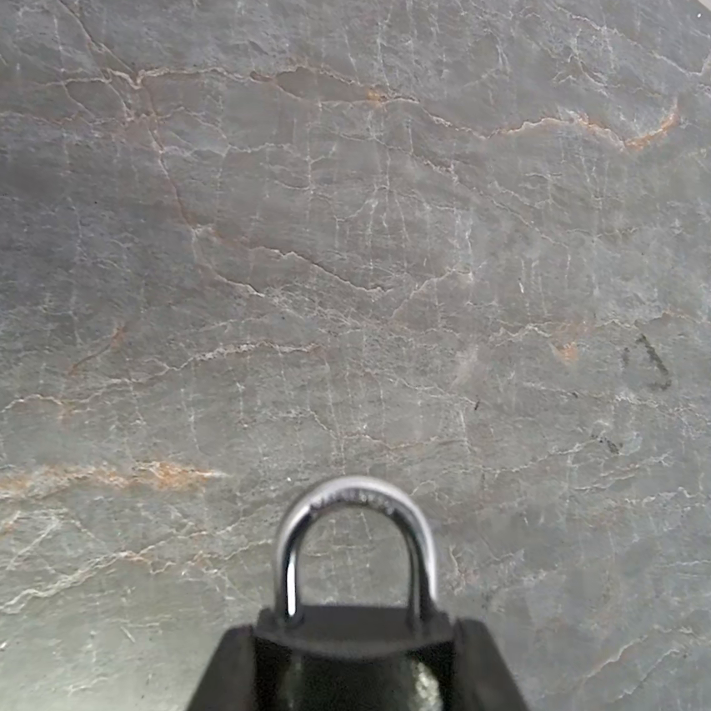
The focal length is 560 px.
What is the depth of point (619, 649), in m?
0.339
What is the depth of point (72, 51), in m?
0.240
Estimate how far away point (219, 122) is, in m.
0.266
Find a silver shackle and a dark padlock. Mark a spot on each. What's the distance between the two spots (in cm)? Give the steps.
Silver shackle: pixel (357, 489), depth ≈ 9.3 cm
Dark padlock: pixel (357, 667), depth ≈ 8.5 cm
Offset across the image ≈ 2.3 cm
Depth offset = 9.3 - 8.5 = 0.8 cm
Total distance = sqrt(offset across the image^2 + depth offset^2) = sqrt(2.3^2 + 0.8^2) = 2.4 cm
